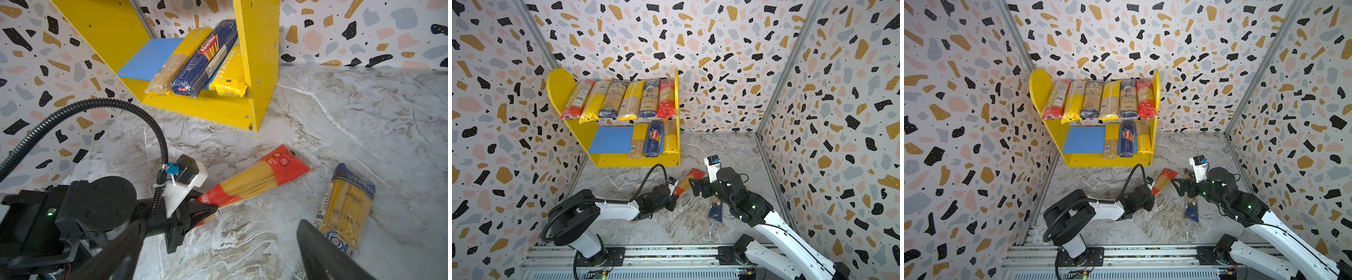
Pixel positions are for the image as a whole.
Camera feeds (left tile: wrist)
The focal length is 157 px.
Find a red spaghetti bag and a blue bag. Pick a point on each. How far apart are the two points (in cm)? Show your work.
Red spaghetti bag: pixel (257, 179), depth ~ 31.9 cm
Blue bag: pixel (346, 208), depth ~ 26.9 cm
Offset in the image plane ~ 14.7 cm
Depth offset = 31.9 - 26.9 = 5.0 cm
Straight-line distance = sqrt(offset in the image plane**2 + depth offset**2) = sqrt(14.7**2 + 5.0**2) = 15.5 cm
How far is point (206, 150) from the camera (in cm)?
45.3
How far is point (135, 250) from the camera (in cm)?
8.6
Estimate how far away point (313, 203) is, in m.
0.317
